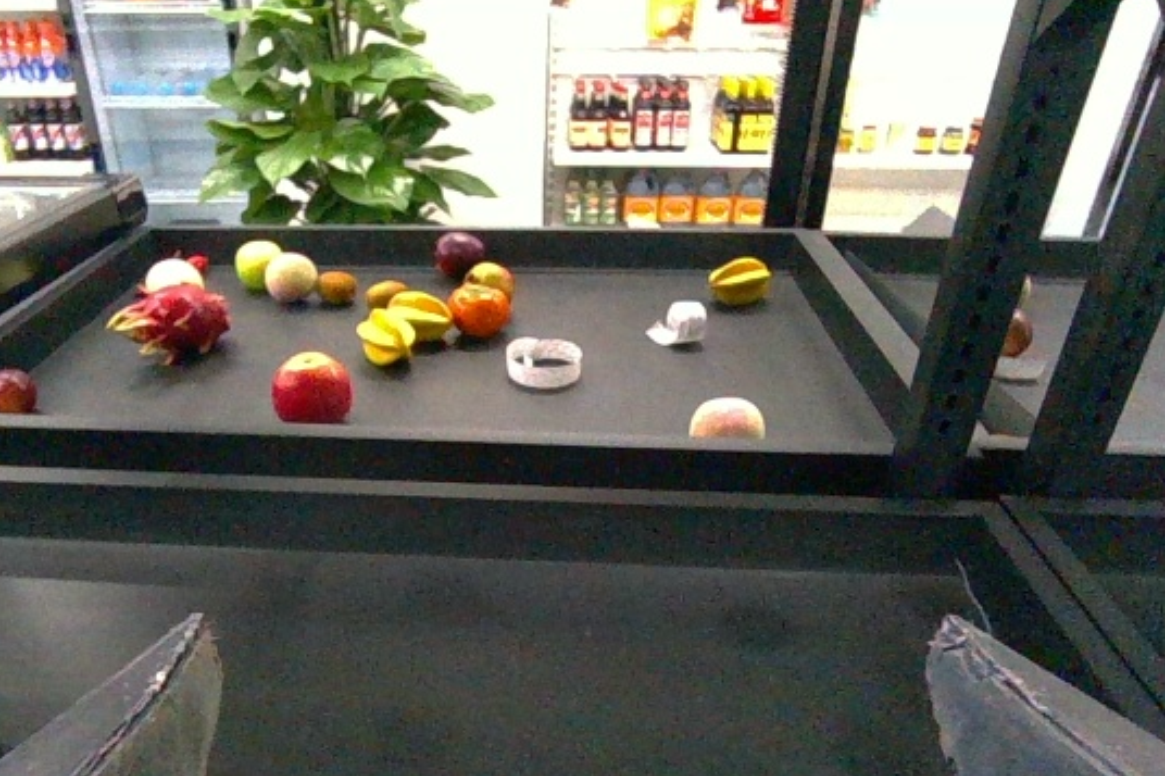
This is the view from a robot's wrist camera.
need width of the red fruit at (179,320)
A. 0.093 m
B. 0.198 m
A. 0.093 m
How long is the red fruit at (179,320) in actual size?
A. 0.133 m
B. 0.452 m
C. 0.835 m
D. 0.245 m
A. 0.133 m
